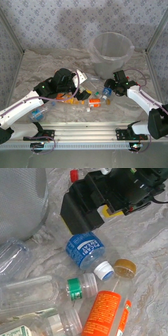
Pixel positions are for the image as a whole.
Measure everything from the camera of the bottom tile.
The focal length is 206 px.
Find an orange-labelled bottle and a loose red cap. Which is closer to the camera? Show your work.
Orange-labelled bottle: at (101, 321), depth ~ 29.4 cm
Loose red cap: at (74, 174), depth ~ 48.6 cm
Comparison: 29.4 < 48.6
Closer: orange-labelled bottle
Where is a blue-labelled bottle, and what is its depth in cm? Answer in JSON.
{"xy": [86, 250], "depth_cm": 35.5}
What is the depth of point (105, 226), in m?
0.458
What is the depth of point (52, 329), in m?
0.307
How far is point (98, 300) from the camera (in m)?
0.324
